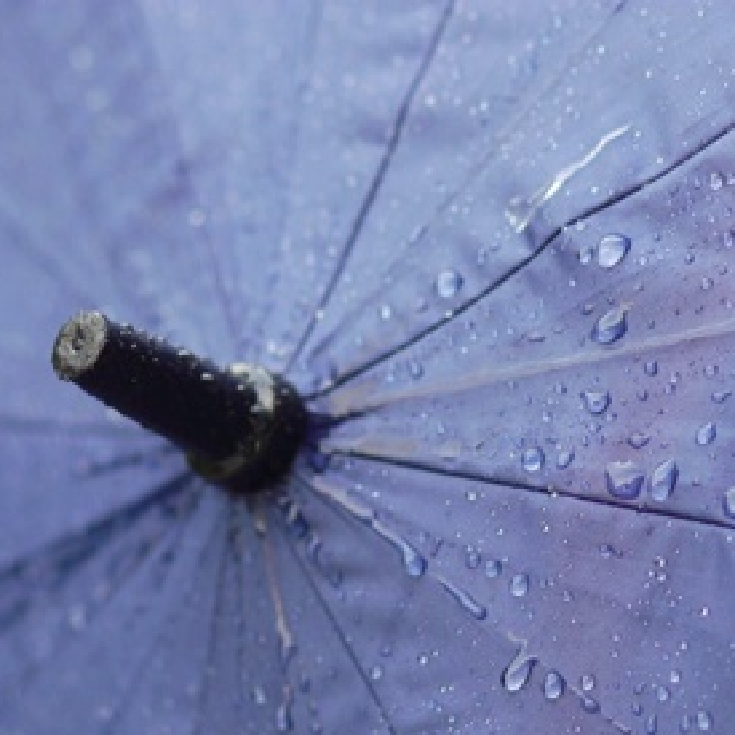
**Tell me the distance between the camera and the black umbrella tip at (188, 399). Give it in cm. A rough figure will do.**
46cm.

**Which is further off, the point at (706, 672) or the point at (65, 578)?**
The point at (65, 578).

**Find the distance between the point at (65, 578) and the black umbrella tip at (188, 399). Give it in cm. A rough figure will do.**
9cm.

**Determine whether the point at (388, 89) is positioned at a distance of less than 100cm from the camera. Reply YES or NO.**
YES.

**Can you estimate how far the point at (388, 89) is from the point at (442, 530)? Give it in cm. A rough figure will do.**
10cm.

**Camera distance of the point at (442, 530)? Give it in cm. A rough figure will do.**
45cm.

